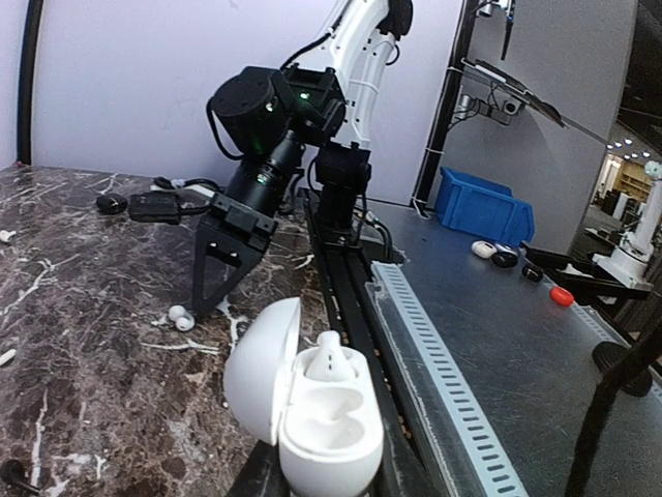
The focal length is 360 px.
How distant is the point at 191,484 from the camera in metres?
0.18

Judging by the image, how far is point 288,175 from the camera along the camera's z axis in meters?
0.35

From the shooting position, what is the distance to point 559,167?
1067 millimetres

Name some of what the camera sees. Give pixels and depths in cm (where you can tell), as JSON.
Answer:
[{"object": "slotted cable tray", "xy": [434, 362]}, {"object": "case", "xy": [323, 430], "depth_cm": 7.0}]

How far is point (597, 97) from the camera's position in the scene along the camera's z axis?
966 mm

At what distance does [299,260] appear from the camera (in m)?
0.48

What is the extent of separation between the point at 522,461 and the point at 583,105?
1285 mm

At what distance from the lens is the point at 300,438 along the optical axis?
0.07m

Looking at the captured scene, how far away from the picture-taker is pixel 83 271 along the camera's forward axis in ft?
1.12

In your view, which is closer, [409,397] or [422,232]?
[409,397]

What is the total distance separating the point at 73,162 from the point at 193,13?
0.45 meters

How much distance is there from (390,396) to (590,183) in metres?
1.37

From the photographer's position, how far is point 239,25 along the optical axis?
63.4 centimetres

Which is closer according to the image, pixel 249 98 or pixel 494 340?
pixel 249 98

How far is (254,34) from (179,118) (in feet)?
0.81

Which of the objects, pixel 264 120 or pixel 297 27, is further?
pixel 297 27

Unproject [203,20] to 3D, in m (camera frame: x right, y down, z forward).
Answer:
(-0.254, -0.487, 0.617)

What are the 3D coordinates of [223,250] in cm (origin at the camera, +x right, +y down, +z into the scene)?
(-8.9, 0.0, 31.1)
